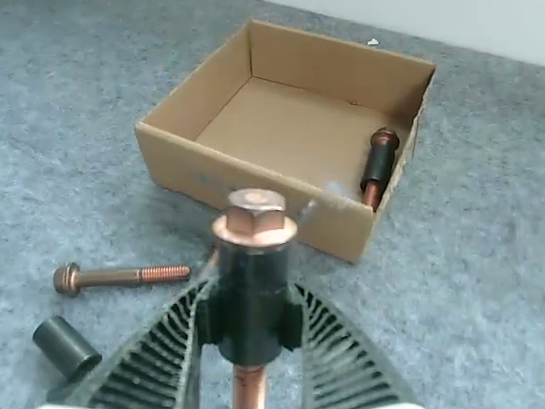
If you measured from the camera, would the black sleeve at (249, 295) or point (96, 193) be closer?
black sleeve at (249, 295)
